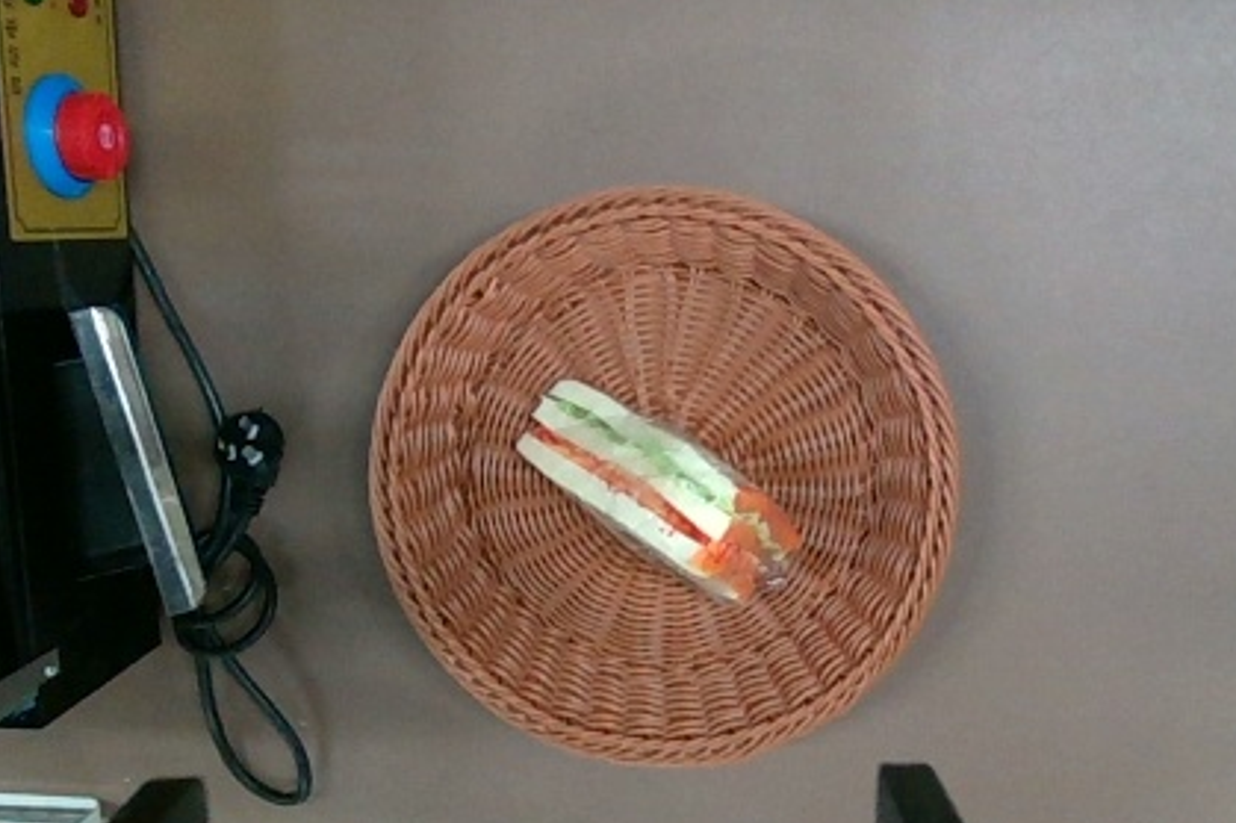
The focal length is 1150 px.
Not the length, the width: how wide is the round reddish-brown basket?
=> 29.7 cm.
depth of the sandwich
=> 52.3 cm.
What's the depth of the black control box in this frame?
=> 52.2 cm.
